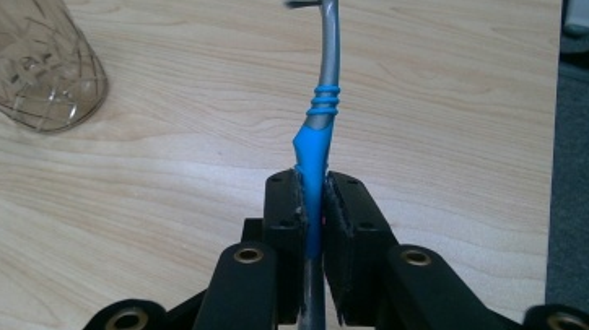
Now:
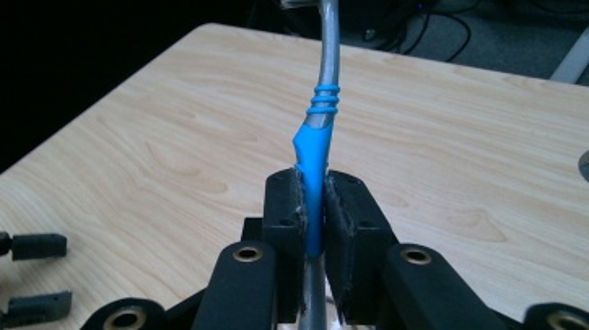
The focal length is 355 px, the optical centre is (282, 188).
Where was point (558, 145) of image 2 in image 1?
out of view
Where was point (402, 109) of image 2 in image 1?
out of view
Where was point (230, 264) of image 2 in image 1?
on the gripper
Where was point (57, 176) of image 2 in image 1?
out of view
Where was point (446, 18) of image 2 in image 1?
out of view
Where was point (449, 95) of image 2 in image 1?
out of view
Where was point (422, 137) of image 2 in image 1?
out of view
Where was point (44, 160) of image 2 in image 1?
out of view
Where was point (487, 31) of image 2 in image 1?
out of view
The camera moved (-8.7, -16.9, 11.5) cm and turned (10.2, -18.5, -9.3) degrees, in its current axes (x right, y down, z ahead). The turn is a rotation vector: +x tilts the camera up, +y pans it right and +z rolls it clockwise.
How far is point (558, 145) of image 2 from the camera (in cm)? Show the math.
Match in image 1: out of view, so can't triangulate
Estimated depth ~ 26.9 cm
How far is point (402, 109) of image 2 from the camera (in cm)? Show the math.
Match in image 1: out of view, so can't triangulate
Estimated depth ~ 33.5 cm
